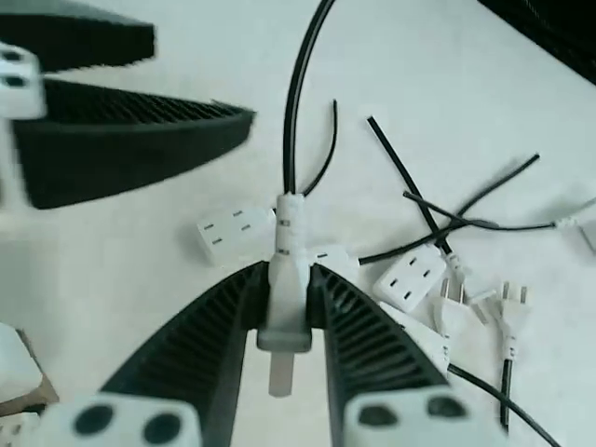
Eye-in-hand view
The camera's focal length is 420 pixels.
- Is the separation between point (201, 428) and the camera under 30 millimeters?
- No
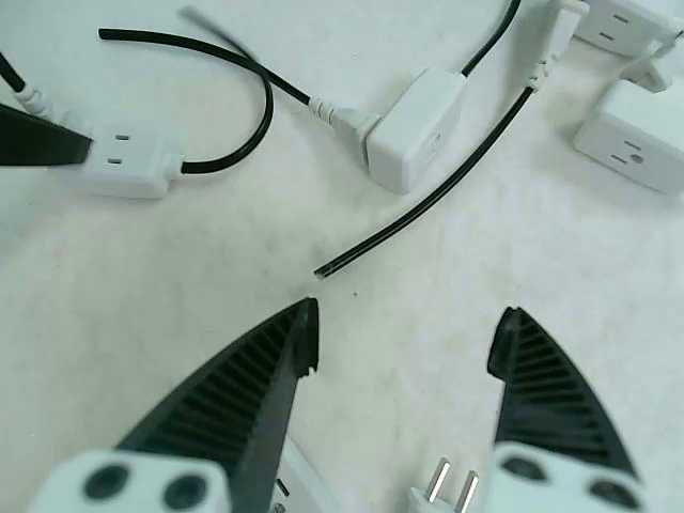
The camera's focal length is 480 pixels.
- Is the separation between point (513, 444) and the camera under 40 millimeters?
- No
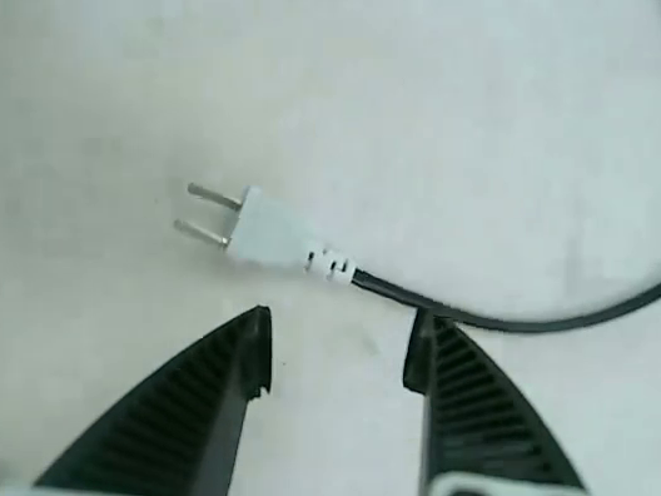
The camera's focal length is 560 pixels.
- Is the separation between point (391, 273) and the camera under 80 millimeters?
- No
